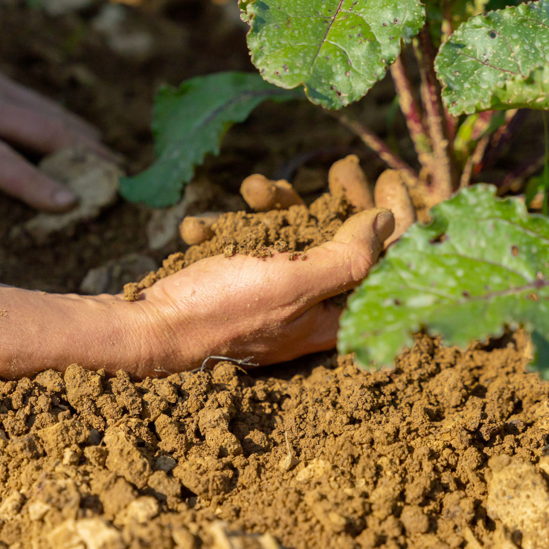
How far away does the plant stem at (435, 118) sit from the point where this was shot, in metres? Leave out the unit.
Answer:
0.400
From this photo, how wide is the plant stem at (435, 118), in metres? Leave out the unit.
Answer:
0.009
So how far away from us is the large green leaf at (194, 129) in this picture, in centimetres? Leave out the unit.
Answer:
44.1
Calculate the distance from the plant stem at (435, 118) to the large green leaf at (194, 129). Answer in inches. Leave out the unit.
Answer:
5.2
